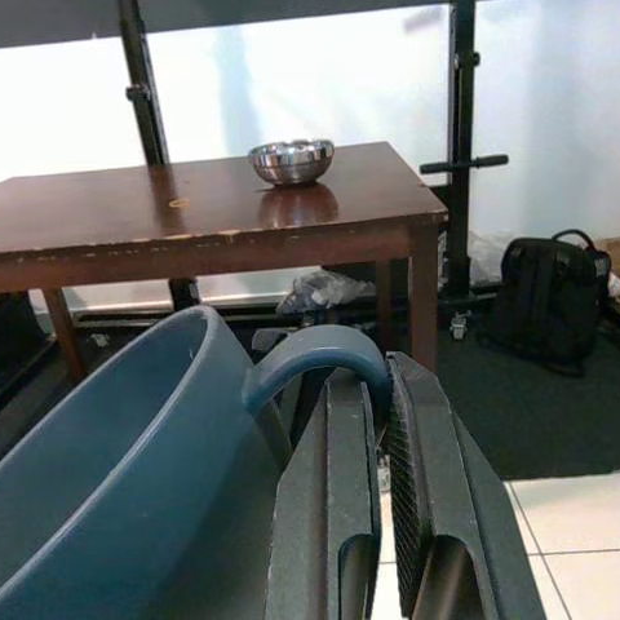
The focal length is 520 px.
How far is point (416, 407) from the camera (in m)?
0.08
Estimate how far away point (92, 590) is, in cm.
8.3
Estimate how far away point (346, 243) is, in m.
0.74
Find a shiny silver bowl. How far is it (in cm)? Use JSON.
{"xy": [291, 162], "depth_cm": 90.6}
